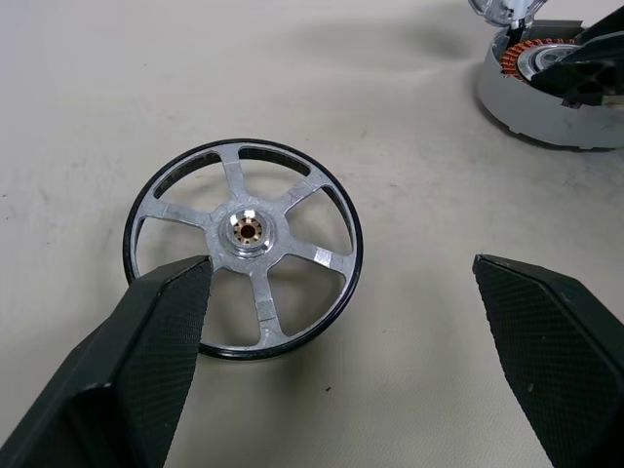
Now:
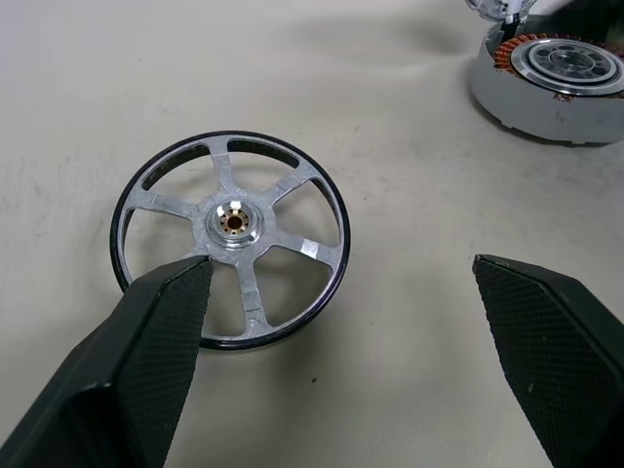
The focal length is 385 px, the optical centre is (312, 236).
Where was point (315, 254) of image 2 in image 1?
[328, 263]
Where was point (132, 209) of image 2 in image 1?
[143, 218]
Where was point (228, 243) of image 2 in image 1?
[241, 252]
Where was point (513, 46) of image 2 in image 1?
[519, 51]
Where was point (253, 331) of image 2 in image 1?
[268, 341]
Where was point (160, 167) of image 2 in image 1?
[171, 175]
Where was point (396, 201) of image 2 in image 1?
[406, 207]
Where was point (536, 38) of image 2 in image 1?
[542, 43]
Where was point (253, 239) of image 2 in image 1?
[267, 248]
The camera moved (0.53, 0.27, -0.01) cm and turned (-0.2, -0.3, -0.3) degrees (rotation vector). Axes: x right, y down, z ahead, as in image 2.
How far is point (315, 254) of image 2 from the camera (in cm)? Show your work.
Match in image 1: (328, 263)
Lens distortion: small
Without the rotation = (328, 263) rotated by (0.2, 0.3, 0.3) degrees = (330, 262)
Disparity in x = 330 - 315 = 15 px
Pixels from centre = 330 - 312 = 18 px
Depth = (focal length * move right - pixels from centre * move ahead) / disparity = (385 * 0.53 - 18 * (-0.01)) / 15 = (204.05 - (-0.18)) / 15 = 204.23 / 15 = 13.6 cm
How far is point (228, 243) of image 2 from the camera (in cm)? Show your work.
Match in image 1: (241, 252)
Lens distortion: small
Without the rotation = (241, 252) rotated by (0.2, 0.3, 0.3) degrees = (243, 250)
Disparity in x = 243 - 228 = 15 px
Pixels from centre = 243 - 312 = -69 px
Depth = (focal length * move right - pixels from centre * move ahead) / disparity = (385 * 0.53 - (-69) * (-0.01)) / 15 = (204.05 - 0.69) / 15 = 203.36 / 15 = 13.6 cm
